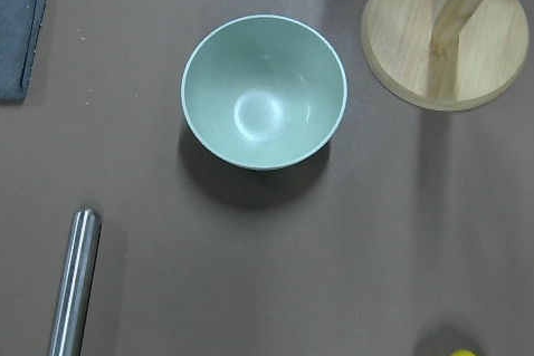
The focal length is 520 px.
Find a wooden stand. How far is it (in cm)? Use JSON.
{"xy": [444, 27], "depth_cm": 45.0}
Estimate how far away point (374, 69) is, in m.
0.472
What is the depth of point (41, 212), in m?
0.463
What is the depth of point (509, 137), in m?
0.454
